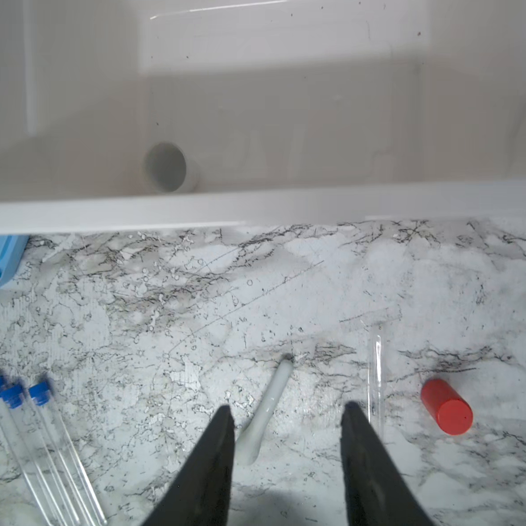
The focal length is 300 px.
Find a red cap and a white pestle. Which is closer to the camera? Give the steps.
Red cap: at (449, 410), depth ≈ 24.3 cm
White pestle: at (247, 445), depth ≈ 29.4 cm
Depths: 24.3 < 29.4
Answer: red cap
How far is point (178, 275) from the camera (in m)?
0.302
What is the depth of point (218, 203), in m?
0.120
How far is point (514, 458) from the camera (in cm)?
27.3
